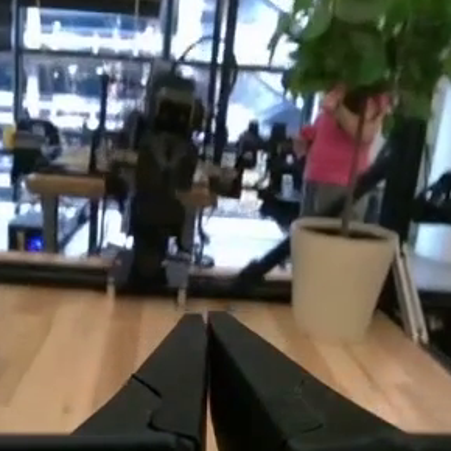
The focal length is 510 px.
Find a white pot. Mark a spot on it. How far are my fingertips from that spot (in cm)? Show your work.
Where the fingertips would meet: pixel (204, 335), depth ≈ 11.0 cm
White pot: pixel (341, 266), depth ≈ 59.3 cm
Ahead = object depth − fingertip depth = 59.3 − 11.0 = 48.3 cm
Right of the fingertips ≈ 20.6 cm
Down from the fingertips ≈ 0.4 cm
Total distance = √(ahead² + right² + down²) = √(48.3² + 20.6² + 0.4²) = 52.5 cm
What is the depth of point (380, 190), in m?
0.745
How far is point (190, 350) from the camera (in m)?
0.084
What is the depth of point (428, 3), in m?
0.506
